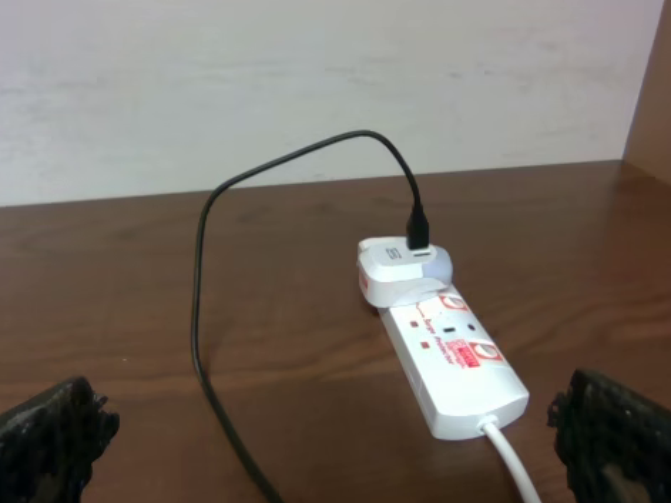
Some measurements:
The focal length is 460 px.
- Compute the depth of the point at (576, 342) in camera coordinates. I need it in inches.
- 14.0 in
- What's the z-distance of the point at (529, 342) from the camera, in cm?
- 35.4 cm
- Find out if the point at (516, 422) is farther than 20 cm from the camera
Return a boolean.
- true
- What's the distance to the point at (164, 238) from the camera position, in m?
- 0.488 m
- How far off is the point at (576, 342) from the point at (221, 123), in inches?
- 17.4 in
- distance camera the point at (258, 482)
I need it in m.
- 0.250 m
